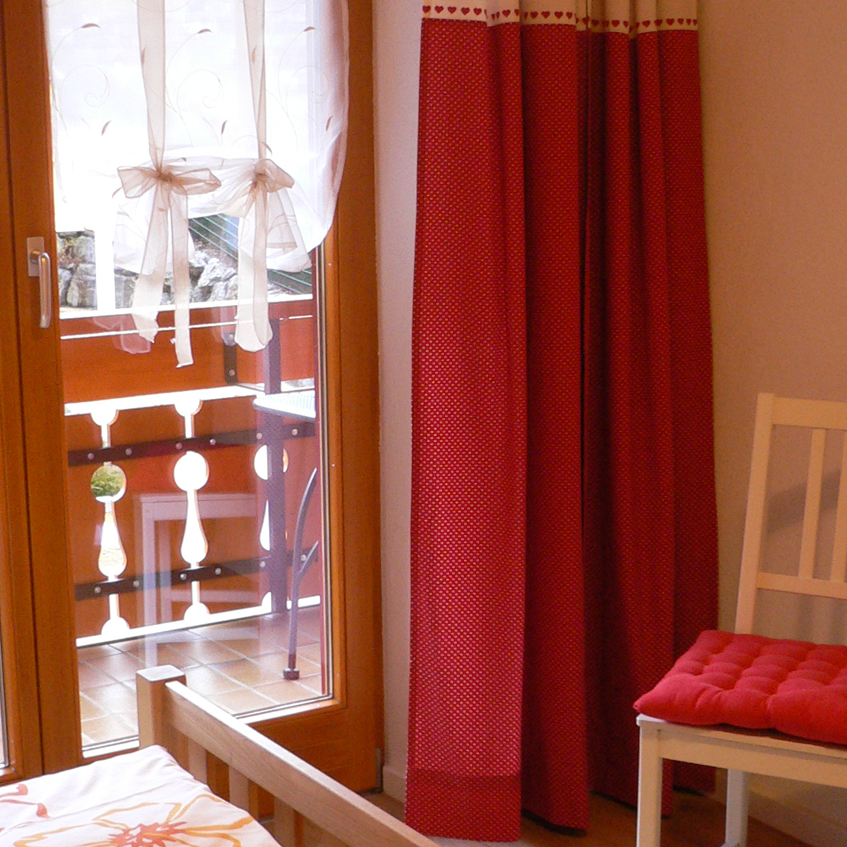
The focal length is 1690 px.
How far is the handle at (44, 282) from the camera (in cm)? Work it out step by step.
Opposite edges: (38, 236), (43, 328)
True size ~ 15.7 cm
Size in the image = sqrt((43 - 38)**2 + (328 - 236)**2) = 92 px
Distance from the camera = focal length * true size / size in the image = 1690 * 15.7 / 92 = 288.4 cm
